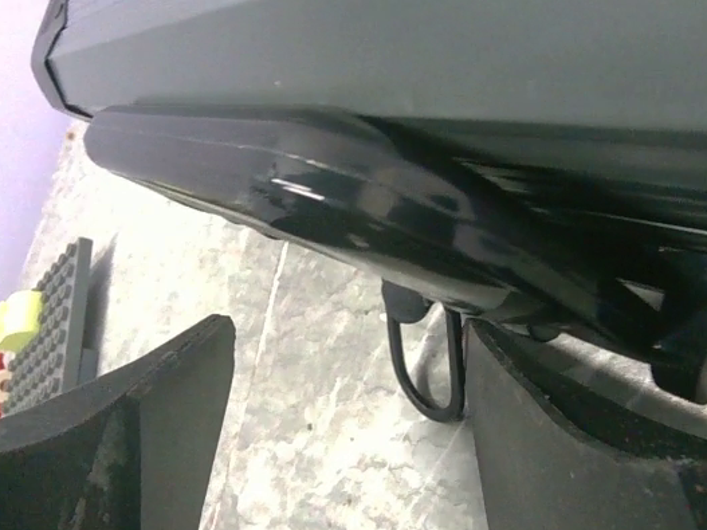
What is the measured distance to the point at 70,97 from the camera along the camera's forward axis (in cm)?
18.8

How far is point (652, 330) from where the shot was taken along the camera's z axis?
2.96 inches

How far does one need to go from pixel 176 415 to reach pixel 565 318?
0.071m

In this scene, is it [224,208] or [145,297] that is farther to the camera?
[145,297]

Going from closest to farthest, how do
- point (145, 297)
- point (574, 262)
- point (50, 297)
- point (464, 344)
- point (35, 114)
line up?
point (574, 262) → point (464, 344) → point (145, 297) → point (50, 297) → point (35, 114)

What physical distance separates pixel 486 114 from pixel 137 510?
78 mm

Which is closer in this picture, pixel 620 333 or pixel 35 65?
pixel 620 333

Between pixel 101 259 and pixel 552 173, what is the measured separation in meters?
0.423

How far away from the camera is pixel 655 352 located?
76 millimetres

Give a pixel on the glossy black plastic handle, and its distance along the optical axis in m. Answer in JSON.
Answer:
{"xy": [326, 211], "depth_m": 0.063}

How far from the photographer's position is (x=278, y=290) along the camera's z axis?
0.787ft

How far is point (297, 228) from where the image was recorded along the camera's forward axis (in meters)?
0.068

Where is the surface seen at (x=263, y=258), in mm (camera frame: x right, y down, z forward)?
(-39, -3, 255)

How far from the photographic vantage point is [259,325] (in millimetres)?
244

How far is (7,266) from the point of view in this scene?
0.654 metres

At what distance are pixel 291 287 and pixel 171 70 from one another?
132mm

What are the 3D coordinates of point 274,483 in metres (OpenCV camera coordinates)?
(-0.028, 0.078, 0.209)

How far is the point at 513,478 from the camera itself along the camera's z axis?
0.316 feet
